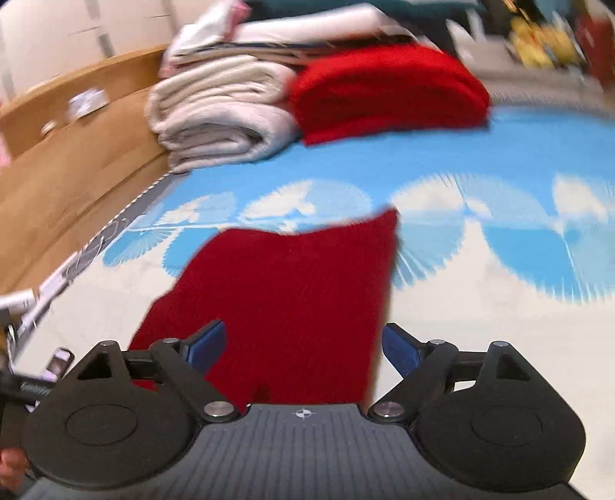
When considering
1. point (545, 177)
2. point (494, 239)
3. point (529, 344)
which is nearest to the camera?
point (529, 344)

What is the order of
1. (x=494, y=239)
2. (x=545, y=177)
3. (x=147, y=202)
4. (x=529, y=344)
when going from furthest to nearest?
1. (x=147, y=202)
2. (x=545, y=177)
3. (x=494, y=239)
4. (x=529, y=344)

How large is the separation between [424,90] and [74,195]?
1123mm

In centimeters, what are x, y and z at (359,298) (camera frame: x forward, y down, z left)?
(29.6, 4.4, -5.9)

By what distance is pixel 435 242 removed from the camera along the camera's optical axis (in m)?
0.365

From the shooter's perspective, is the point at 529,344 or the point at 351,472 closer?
the point at 351,472

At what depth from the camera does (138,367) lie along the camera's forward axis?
79mm

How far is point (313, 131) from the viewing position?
2.619 ft

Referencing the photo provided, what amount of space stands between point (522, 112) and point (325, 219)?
0.871 metres

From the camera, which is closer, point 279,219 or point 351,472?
point 351,472

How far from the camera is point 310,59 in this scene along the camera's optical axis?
0.735 meters

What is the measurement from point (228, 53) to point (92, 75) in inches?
22.10

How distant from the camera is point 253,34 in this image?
0.726 meters

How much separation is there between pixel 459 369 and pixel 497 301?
24.5 cm

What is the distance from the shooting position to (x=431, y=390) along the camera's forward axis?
64mm

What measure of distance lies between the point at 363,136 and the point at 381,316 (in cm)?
65.5

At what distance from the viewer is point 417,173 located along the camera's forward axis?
53.6 centimetres

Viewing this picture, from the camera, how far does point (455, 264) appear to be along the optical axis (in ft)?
1.059

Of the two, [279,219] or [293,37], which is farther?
[293,37]

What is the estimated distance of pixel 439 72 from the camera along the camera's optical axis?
0.549 meters

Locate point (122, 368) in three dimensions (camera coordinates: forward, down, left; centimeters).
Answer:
(6.8, 3.3, 5.4)

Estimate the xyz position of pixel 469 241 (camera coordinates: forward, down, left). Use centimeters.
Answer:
(34.7, -2.1, -22.7)

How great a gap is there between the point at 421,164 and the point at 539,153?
32.1 centimetres
